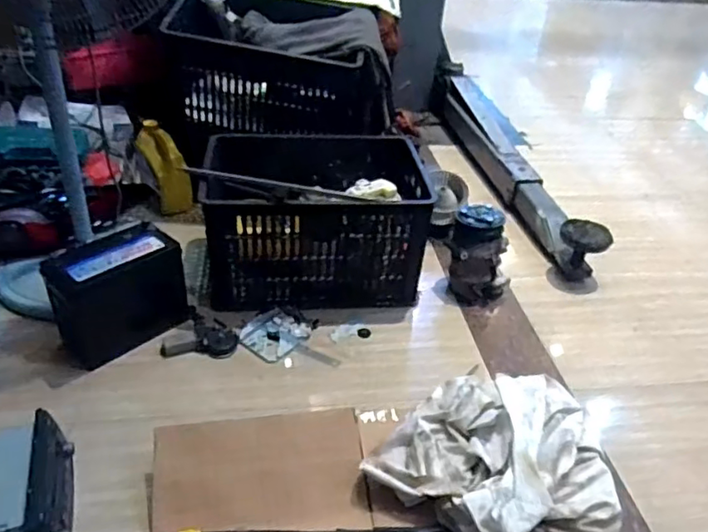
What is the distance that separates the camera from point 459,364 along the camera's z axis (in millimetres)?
1236

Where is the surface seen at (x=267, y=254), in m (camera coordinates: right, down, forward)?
(-0.190, -0.025, 1.290)

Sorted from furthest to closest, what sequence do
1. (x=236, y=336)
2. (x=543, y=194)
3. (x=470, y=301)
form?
(x=543, y=194) > (x=470, y=301) > (x=236, y=336)

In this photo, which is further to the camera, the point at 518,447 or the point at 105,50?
the point at 105,50

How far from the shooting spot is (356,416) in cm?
101.8

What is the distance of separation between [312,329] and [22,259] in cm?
74.5

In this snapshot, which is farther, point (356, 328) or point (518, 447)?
point (356, 328)

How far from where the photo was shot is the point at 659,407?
46.47 inches

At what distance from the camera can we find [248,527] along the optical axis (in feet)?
2.907

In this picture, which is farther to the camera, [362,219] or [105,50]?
[105,50]

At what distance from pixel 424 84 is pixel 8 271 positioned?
1.652 metres

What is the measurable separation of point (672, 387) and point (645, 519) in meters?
0.350

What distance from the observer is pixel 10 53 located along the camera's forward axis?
1.831 metres

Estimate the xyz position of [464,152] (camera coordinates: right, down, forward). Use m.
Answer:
(0.418, -0.427, 2.197)

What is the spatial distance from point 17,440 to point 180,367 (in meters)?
0.353

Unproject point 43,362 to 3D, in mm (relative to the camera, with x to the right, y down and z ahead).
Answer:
(-642, 200, 1206)

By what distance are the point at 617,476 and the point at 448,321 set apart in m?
0.493

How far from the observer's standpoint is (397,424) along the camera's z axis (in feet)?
3.310

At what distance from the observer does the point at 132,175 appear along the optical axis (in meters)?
1.791

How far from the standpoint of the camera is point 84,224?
140.0cm

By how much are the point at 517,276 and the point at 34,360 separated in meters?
1.184

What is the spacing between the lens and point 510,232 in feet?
5.695

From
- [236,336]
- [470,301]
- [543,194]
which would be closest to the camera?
[236,336]
